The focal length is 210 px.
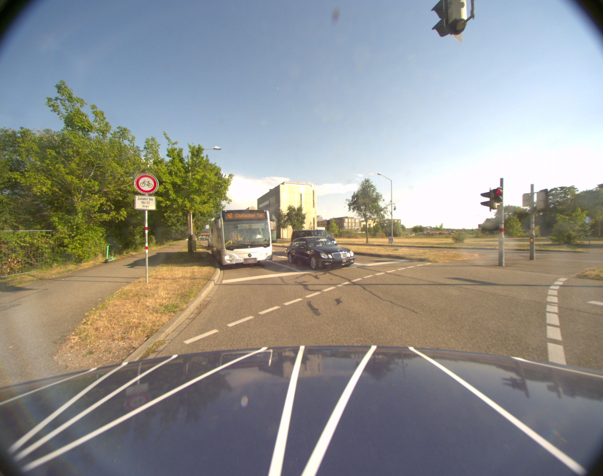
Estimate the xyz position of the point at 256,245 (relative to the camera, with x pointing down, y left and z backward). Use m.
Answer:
(0.26, 2.29, -10.54)

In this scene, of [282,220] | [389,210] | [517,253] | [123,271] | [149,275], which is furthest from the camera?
[282,220]

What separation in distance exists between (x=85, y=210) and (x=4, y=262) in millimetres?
3431

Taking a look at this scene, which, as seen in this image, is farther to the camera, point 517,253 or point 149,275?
point 517,253

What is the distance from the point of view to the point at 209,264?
12249mm

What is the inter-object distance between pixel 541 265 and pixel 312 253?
9.57 metres

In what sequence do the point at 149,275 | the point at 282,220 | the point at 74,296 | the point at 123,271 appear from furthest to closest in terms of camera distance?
the point at 282,220 → the point at 123,271 → the point at 149,275 → the point at 74,296

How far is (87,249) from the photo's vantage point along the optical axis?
1044cm

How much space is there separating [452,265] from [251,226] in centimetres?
964

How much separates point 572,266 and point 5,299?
19.1 meters

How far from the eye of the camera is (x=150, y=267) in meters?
11.6

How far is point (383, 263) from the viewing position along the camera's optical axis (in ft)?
36.1

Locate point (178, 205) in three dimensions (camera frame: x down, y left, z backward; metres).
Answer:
(-2.19, 7.83, -13.35)

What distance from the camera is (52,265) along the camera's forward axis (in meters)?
10.0

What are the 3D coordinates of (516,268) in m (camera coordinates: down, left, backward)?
(1.12, -8.37, -8.30)

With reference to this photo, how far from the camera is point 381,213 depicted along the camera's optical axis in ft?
107

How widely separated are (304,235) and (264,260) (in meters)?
6.99

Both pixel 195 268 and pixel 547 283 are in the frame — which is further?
pixel 195 268

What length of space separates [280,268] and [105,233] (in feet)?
39.9

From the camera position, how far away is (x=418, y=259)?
11023mm

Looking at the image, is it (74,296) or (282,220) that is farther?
(282,220)

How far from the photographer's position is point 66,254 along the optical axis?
1033 centimetres

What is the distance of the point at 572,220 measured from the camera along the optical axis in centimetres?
2131
